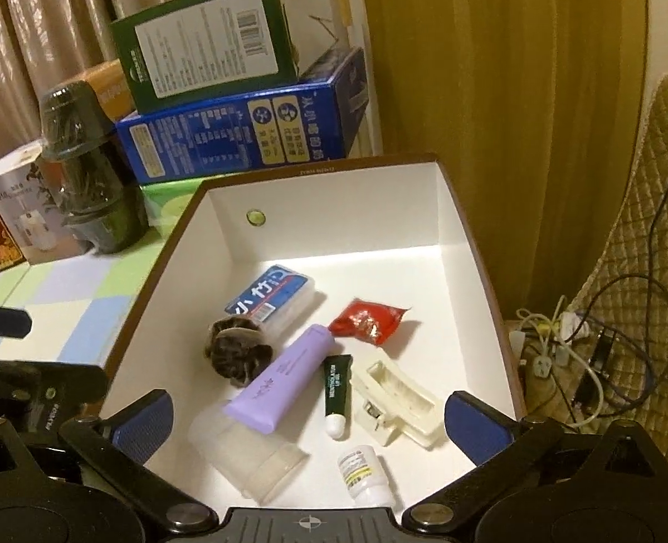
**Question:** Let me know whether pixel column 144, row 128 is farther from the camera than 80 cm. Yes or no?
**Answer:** No

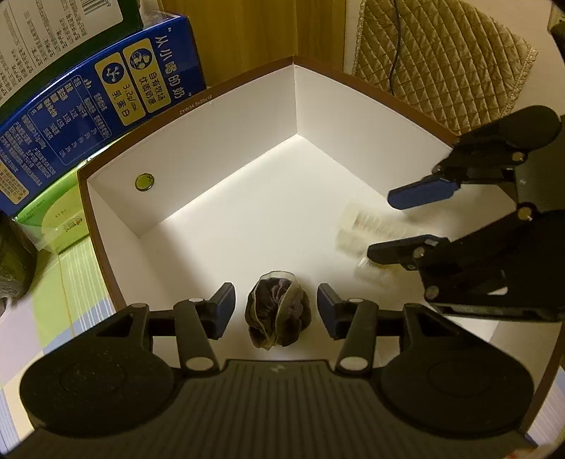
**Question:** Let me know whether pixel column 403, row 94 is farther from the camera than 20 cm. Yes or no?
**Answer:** Yes

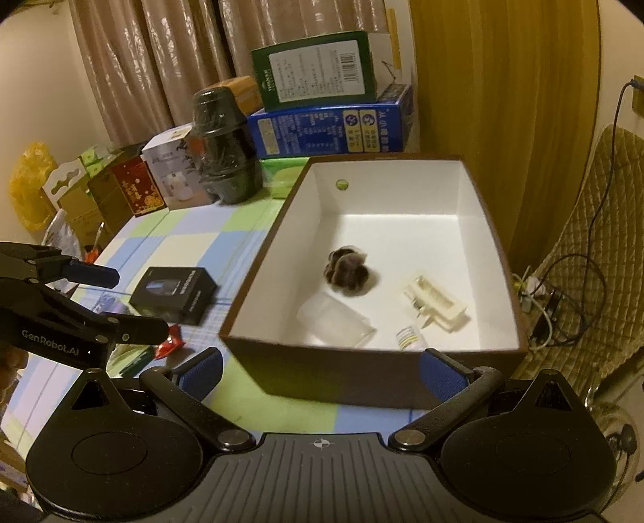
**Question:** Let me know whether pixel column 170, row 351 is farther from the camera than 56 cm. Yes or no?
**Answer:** No

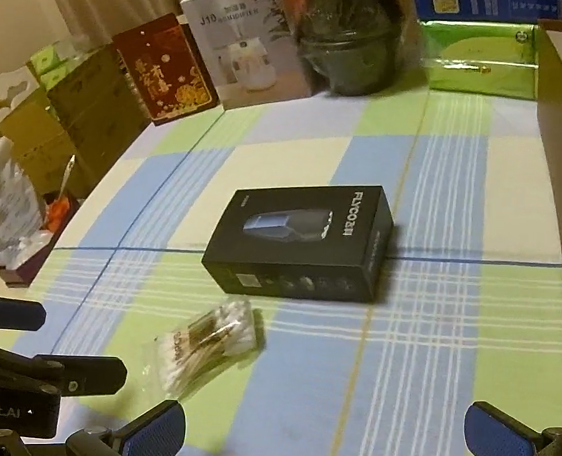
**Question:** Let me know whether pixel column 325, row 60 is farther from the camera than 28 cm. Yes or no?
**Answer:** Yes

